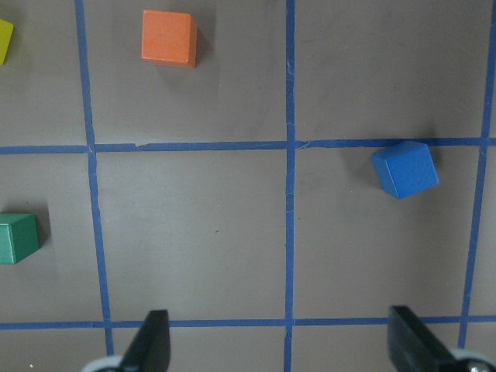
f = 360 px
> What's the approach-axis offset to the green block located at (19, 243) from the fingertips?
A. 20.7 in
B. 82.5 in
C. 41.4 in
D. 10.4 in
D.
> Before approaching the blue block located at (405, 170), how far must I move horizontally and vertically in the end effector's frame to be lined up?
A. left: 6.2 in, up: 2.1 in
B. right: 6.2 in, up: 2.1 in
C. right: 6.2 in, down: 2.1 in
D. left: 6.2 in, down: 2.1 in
B.
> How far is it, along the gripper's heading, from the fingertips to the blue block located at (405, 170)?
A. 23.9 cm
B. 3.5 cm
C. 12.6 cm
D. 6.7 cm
A.
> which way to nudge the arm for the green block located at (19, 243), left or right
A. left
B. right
A.
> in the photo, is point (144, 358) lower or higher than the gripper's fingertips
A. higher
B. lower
B.
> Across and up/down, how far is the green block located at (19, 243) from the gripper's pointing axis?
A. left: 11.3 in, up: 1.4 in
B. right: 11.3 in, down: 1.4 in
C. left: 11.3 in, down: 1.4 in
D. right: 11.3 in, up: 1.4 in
C.
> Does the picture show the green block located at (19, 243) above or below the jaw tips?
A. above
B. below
A.
